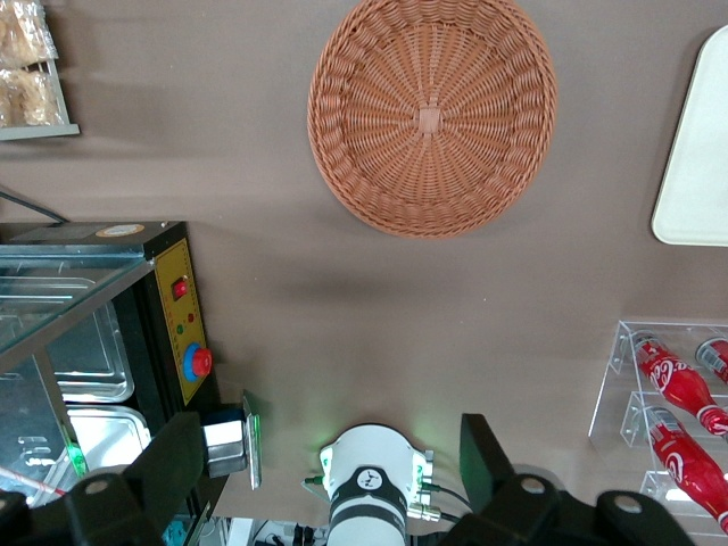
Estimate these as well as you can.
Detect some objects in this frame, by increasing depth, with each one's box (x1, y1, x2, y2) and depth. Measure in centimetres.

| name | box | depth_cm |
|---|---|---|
| red soda bottle | [645, 407, 728, 533] | 50.7 |
| red soda bottle | [631, 331, 728, 436] | 55.7 |
| round wicker basket | [308, 0, 556, 238] | 56.3 |
| plastic-wrapped bread | [0, 69, 63, 125] | 56.5 |
| white rack | [0, 60, 80, 141] | 58.9 |
| white cutting board | [652, 26, 728, 246] | 59.0 |
| metal tray | [0, 276, 134, 403] | 64.9 |
| metal tray | [31, 405, 150, 506] | 67.2 |

